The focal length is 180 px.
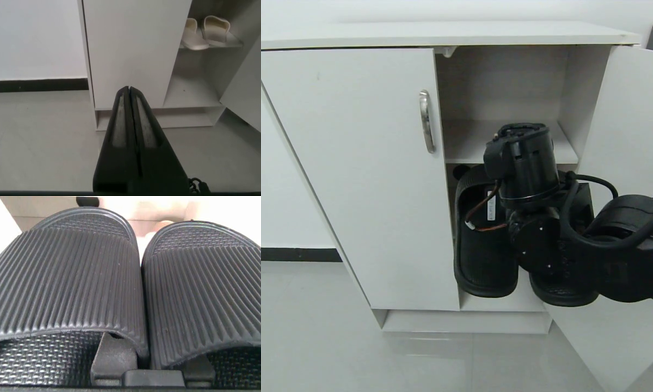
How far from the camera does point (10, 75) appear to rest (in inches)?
34.88

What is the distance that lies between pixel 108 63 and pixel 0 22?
1.804 feet

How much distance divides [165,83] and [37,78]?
685 mm

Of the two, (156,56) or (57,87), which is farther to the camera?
(57,87)

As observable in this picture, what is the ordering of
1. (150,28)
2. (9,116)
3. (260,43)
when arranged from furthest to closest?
(9,116) → (260,43) → (150,28)

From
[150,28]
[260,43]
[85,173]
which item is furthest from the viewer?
[85,173]

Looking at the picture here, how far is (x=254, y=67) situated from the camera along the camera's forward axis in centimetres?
63.7

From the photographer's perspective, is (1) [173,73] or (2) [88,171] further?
(1) [173,73]

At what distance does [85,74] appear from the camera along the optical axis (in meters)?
0.939

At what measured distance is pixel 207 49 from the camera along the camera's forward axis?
901 mm

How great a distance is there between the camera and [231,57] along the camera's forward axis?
74.0cm

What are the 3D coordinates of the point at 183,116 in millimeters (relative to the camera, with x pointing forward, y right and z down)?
(911, 259, 90)

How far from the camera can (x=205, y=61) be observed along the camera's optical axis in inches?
36.62

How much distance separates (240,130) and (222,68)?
1.106 ft

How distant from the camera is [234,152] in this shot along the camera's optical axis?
82.3cm

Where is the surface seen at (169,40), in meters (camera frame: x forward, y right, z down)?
(0.532, 0.112, -0.168)

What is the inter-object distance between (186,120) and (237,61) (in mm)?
336

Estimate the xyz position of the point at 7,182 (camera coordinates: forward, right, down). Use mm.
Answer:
(641, -477, 328)

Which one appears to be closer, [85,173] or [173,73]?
[85,173]

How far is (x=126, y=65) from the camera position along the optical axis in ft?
1.879

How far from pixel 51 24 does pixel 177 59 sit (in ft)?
2.072

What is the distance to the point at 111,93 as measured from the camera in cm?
65.0

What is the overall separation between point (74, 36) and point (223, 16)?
2.115ft
